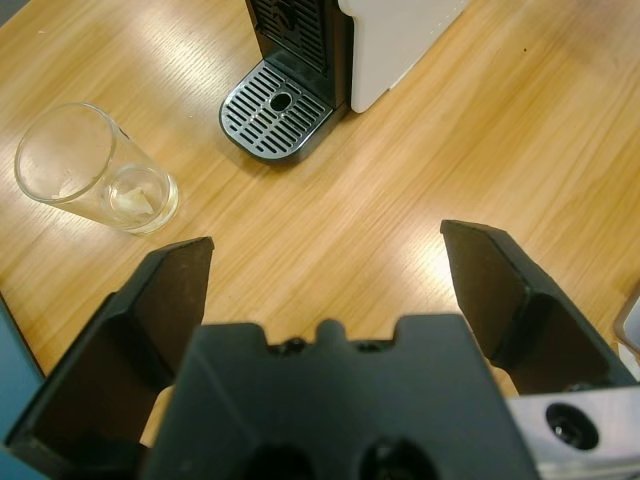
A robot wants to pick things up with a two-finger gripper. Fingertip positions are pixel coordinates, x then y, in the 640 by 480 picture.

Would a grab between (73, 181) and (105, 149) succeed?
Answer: No

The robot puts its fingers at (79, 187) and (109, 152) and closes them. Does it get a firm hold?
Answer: No

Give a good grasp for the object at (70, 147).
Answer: [[51, 218], [128, 120]]

